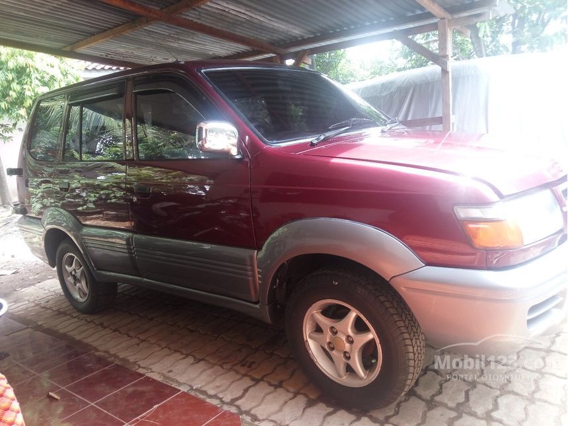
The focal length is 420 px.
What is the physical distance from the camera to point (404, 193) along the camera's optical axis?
1.88m

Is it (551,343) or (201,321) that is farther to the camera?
(201,321)

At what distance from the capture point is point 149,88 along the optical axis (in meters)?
3.03

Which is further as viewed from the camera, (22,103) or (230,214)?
(22,103)

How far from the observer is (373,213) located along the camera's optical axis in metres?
1.98

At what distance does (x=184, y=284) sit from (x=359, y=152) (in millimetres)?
1561

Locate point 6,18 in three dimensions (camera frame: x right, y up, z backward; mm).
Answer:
(-3127, 2186, -4719)

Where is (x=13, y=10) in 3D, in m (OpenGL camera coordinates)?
(-2.90, 2.17, -4.49)

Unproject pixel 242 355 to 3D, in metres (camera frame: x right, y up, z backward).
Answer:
(-0.30, -1.02, -3.01)

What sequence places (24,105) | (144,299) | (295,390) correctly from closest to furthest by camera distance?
(295,390)
(144,299)
(24,105)

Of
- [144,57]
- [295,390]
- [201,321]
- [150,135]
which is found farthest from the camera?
[144,57]

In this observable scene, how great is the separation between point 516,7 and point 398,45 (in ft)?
19.3

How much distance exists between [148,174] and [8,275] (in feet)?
13.9

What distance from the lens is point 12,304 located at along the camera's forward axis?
15.2 feet

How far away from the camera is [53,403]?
2660 millimetres

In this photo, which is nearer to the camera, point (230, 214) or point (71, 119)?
point (230, 214)

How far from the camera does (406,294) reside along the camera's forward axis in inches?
75.6

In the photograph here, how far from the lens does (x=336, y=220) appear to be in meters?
2.08

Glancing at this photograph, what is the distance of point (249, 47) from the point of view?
6117mm

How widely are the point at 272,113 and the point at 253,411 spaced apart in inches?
71.2

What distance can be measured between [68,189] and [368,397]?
9.72ft

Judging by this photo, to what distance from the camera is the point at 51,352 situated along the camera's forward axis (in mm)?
3365

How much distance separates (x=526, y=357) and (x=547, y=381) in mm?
249
